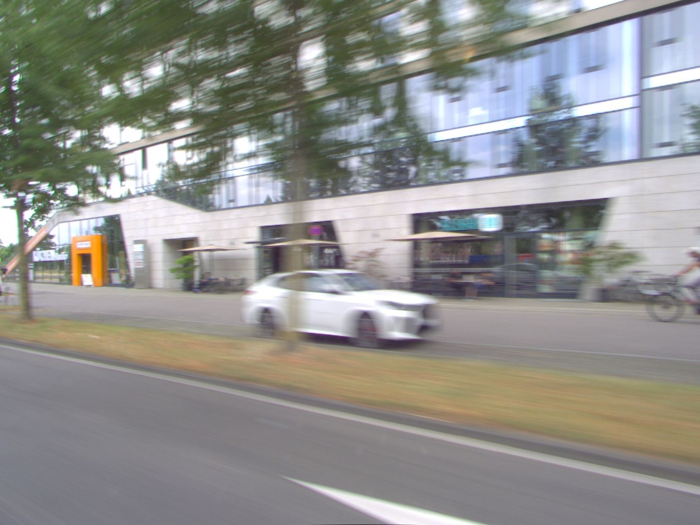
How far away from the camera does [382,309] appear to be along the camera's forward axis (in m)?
8.21

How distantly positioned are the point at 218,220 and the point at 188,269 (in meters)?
3.78

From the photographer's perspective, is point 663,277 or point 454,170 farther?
point 663,277

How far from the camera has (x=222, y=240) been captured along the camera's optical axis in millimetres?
27576

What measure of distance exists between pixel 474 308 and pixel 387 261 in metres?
6.65

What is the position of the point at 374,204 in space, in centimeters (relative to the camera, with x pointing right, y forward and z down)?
(123, 2127, -278)

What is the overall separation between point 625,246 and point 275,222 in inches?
681

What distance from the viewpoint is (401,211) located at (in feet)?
67.1

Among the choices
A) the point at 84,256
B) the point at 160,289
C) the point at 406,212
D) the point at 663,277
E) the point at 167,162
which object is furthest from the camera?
the point at 84,256

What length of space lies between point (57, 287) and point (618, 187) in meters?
37.7

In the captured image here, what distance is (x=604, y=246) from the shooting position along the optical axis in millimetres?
15677

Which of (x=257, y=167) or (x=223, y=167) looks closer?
(x=257, y=167)

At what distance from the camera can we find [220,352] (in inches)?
304

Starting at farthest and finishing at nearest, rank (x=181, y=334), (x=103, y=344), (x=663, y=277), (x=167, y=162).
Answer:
(x=663, y=277), (x=181, y=334), (x=103, y=344), (x=167, y=162)

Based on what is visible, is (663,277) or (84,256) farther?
(84,256)

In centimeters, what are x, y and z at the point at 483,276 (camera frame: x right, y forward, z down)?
(605, 1928, 63)

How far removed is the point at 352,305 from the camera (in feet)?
28.0

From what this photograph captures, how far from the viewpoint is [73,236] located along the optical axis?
3726 centimetres

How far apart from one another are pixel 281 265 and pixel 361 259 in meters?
6.28

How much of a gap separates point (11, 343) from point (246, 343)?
548cm

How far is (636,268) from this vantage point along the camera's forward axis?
1518cm

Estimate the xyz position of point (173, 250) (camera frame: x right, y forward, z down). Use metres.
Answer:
(-12.76, 31.57, -0.80)

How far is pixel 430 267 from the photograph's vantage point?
21.0 m
